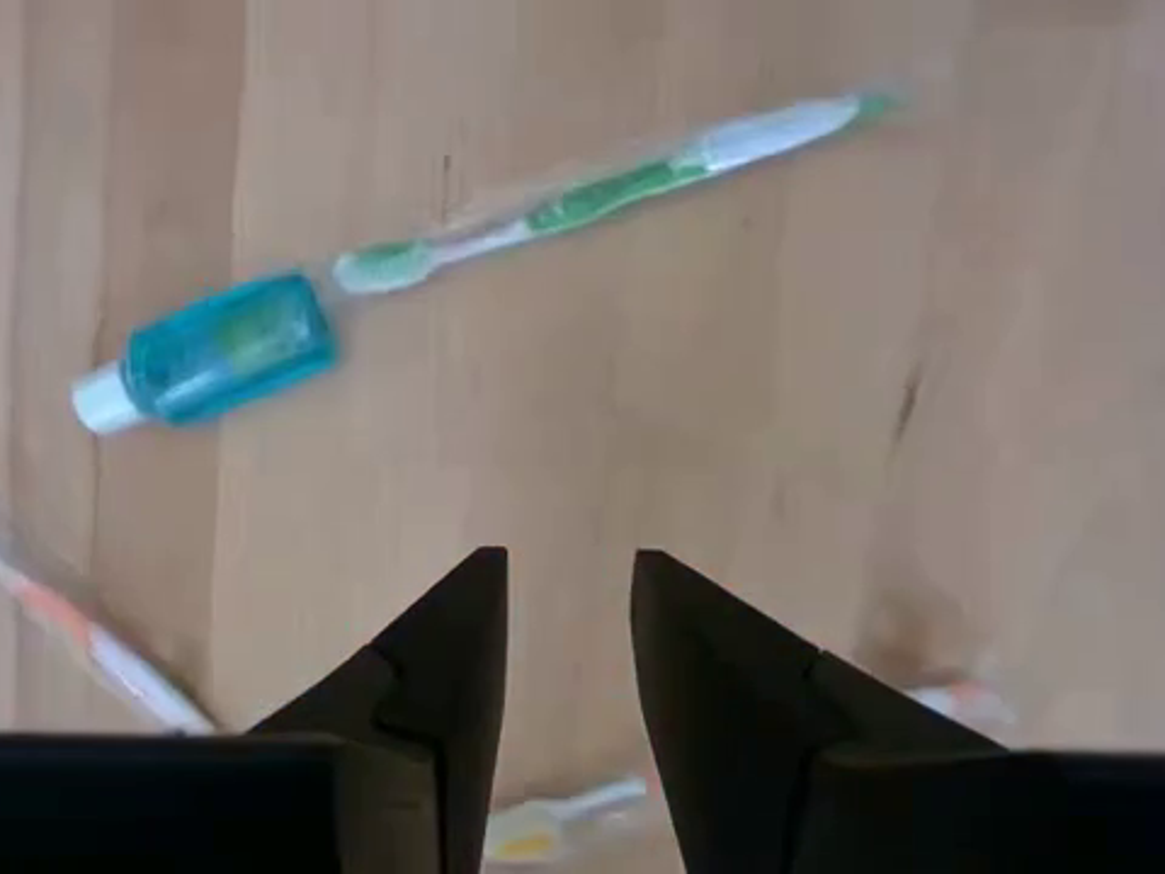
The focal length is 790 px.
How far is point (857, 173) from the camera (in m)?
0.254
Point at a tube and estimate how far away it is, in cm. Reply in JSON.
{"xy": [207, 353], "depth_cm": 26.3}
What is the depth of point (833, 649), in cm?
27.7
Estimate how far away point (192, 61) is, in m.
0.270
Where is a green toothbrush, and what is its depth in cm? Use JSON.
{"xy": [607, 188], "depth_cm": 25.7}
